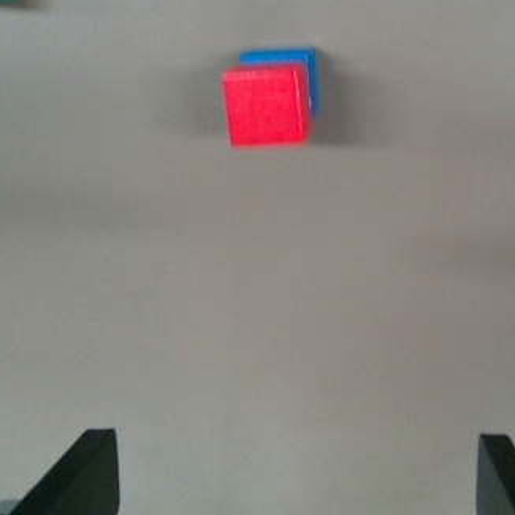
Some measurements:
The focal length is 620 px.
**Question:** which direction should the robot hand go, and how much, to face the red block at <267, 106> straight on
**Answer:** 3.6 cm left; 10.8 cm up.

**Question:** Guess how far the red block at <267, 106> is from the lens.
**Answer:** About 38.6 cm.

